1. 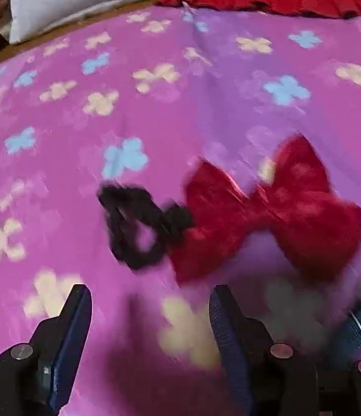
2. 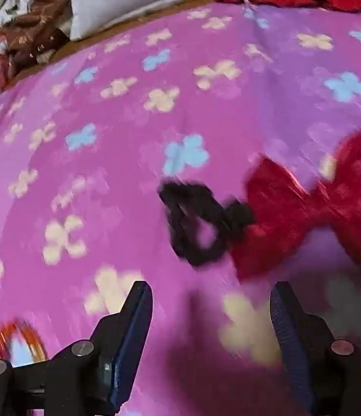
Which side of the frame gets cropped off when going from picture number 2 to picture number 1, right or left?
left

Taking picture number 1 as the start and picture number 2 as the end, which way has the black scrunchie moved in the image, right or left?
right

